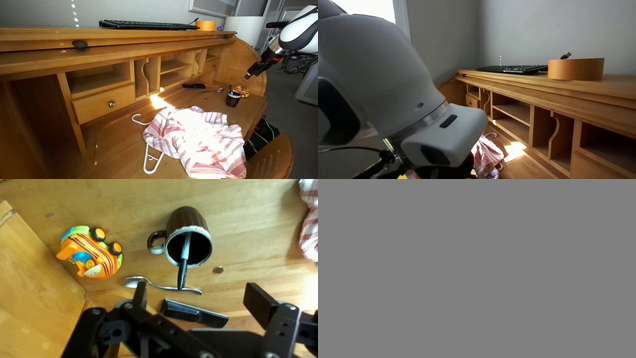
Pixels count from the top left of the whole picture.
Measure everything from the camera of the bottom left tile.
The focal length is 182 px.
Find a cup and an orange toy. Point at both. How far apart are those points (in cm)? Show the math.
Cup: pixel (186, 217), depth ≈ 27.6 cm
Orange toy: pixel (105, 258), depth ≈ 32.7 cm
Gap in the image plane ≈ 15.0 cm
Depth gap = 32.7 − 27.6 = 5.1 cm
Straight-line distance = √(gap in the image plane² + depth gap²) = √(15.0² + 5.1²) = 15.8 cm
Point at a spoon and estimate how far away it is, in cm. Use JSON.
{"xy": [164, 287], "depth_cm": 46.6}
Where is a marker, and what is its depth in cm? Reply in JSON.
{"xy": [185, 249], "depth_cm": 28.3}
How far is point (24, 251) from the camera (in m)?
0.345
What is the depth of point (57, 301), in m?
0.403
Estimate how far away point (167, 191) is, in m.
0.301
